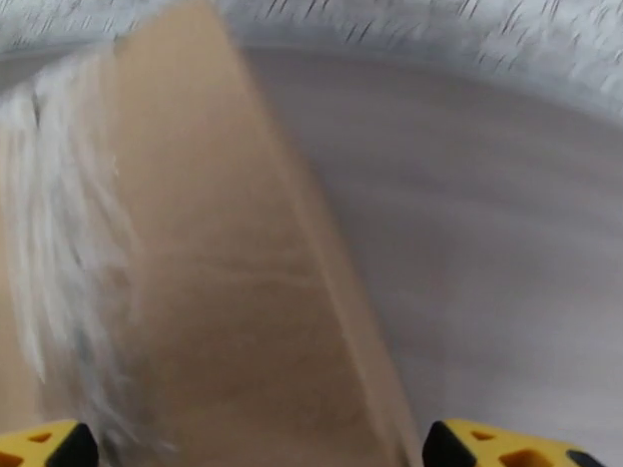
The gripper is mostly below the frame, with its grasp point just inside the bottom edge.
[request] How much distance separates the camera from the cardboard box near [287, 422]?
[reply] 8.1 cm
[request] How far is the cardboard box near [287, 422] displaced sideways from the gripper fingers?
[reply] Right by 0.3 cm
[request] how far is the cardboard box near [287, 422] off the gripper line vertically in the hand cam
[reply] Up by 1.4 cm
